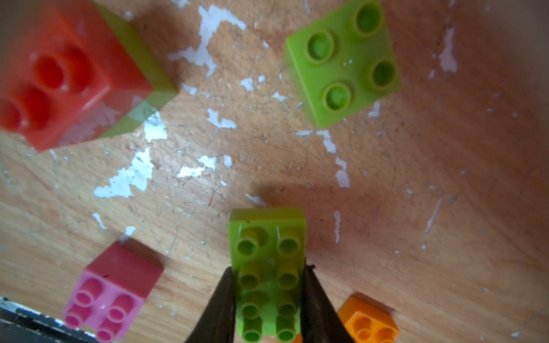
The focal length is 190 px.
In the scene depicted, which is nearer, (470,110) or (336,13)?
(336,13)

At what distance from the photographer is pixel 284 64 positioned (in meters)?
0.083

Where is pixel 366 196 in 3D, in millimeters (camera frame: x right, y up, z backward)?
(51, -14, -100)

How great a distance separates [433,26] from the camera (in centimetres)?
7.9

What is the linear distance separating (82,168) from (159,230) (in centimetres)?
4.7

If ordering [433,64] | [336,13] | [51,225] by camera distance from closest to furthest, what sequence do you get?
[336,13]
[433,64]
[51,225]

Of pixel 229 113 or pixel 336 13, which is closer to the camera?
pixel 336 13

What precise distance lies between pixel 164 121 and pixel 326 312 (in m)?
0.099

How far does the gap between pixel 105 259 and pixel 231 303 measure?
7.0 cm

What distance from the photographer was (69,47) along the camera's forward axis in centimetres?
4.8

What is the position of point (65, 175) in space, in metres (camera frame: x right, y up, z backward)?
(-0.103, -0.004, -0.097)

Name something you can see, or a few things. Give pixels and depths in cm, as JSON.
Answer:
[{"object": "long green brick", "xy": [267, 237], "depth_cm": 8.2}, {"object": "square green brick", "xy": [342, 62], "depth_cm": 6.6}, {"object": "orange brick", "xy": [368, 321], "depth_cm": 11.2}, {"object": "table", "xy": [416, 178], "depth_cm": 9.7}]

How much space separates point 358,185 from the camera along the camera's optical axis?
9.8cm

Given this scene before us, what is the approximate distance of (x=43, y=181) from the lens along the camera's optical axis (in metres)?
0.098

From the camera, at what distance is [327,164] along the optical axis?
3.76 inches

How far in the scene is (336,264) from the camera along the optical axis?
0.367 feet

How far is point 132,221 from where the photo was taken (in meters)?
0.104

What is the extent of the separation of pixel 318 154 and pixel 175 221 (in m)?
0.082
